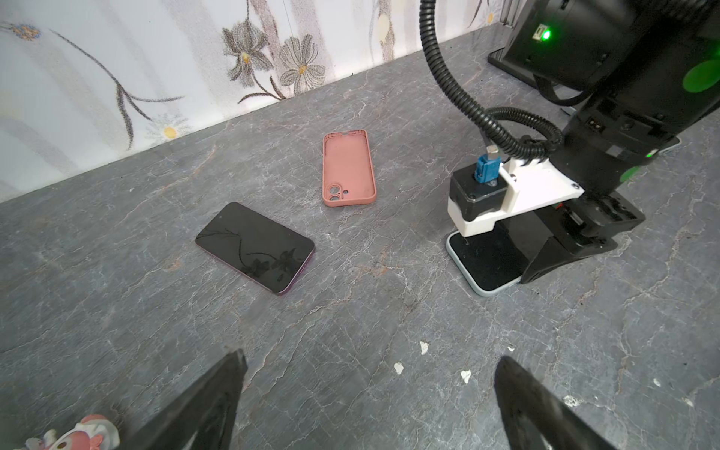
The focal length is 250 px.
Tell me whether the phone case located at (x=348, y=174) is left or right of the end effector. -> left
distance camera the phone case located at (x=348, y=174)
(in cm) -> 37.6
